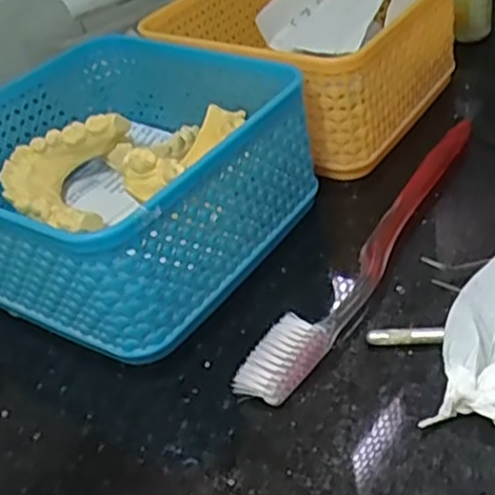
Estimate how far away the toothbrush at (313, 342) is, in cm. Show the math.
Edge pixels: (470, 125), (236, 395)
Actual size across the line of sight ~ 15.2 cm
Apparent size = sqrt((470 - 236)**2 + (395 - 125)**2) = 357 px
Focal length ~ 710 px
Distance = focal length * actual size / apparent size = 710 * 15.2 / 357 = 30.2 cm
